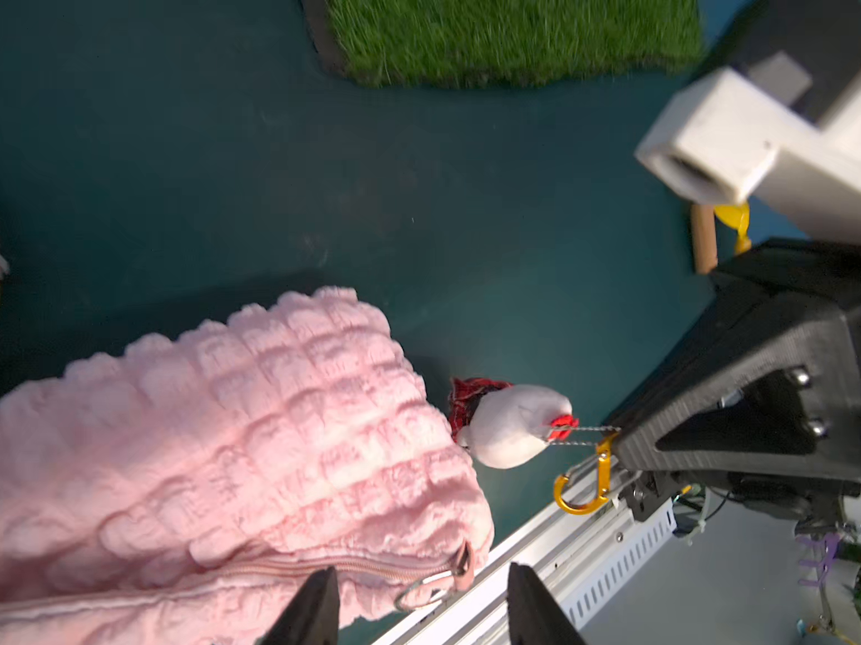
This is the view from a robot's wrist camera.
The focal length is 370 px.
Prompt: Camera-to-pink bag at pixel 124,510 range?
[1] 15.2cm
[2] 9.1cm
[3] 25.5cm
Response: 1

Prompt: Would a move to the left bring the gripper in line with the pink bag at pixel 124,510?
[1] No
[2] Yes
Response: 2

